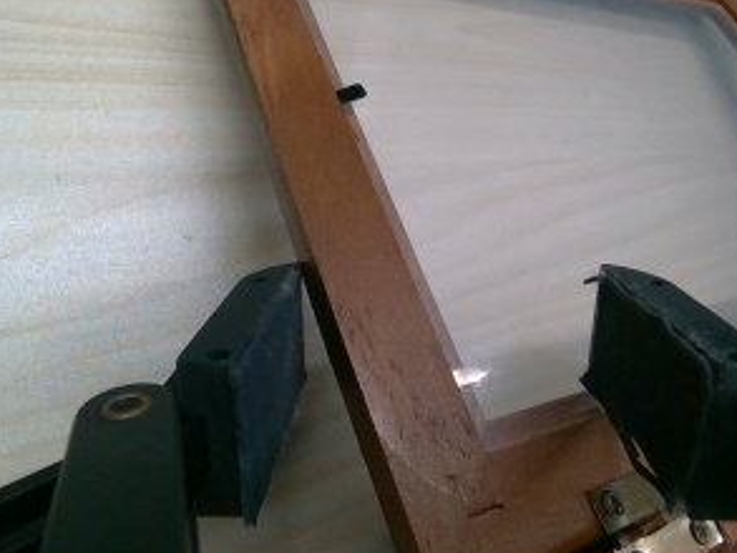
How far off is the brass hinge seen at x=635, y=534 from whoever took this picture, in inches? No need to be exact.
Looks like 3 inches.
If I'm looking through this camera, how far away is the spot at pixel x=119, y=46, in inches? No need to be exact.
Somewhere near 5 inches.
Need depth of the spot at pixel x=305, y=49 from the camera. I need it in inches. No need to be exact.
4 inches or so.
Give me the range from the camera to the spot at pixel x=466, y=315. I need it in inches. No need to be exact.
Depth: 6 inches.
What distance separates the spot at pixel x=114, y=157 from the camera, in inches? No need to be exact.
Its depth is about 5 inches.
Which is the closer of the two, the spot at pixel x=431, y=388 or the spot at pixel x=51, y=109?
The spot at pixel x=431, y=388 is in front.
